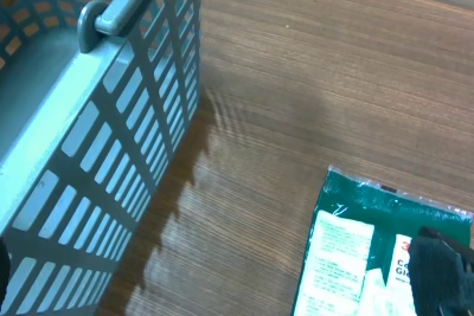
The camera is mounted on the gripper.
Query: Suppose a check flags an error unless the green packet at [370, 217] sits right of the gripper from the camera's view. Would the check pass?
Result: yes
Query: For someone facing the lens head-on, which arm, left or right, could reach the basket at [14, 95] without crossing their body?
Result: right
